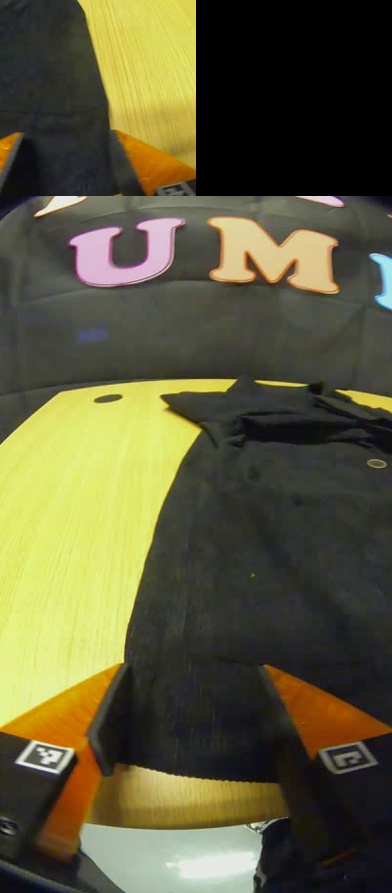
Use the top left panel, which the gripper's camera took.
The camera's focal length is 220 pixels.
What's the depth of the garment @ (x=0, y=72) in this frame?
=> 19.2 centimetres
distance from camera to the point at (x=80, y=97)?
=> 18.7 centimetres
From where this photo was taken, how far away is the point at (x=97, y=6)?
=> 27.1 centimetres
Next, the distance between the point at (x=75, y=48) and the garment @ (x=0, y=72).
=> 8.1 centimetres
